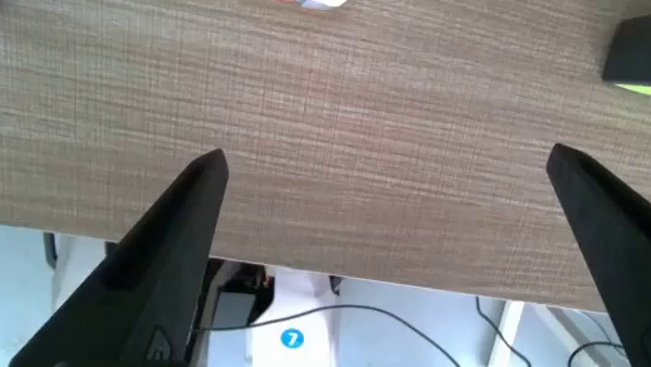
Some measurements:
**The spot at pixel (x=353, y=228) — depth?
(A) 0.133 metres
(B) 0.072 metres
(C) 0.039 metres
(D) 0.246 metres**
(D)

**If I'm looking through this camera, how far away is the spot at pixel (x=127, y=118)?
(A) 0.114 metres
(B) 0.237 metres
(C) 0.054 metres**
(B)

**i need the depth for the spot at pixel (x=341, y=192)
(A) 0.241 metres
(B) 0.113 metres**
(A)

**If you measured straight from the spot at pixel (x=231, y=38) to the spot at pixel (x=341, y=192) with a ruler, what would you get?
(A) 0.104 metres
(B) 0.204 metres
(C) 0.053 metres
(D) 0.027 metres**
(A)

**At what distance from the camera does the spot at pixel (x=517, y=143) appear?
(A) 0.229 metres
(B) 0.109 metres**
(A)

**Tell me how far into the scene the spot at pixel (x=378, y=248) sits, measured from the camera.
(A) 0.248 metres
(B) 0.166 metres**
(A)

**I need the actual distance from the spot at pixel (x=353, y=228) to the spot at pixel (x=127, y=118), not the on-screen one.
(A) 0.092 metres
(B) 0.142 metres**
(B)

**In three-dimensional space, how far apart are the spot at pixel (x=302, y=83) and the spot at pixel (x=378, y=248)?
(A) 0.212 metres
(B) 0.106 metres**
(B)

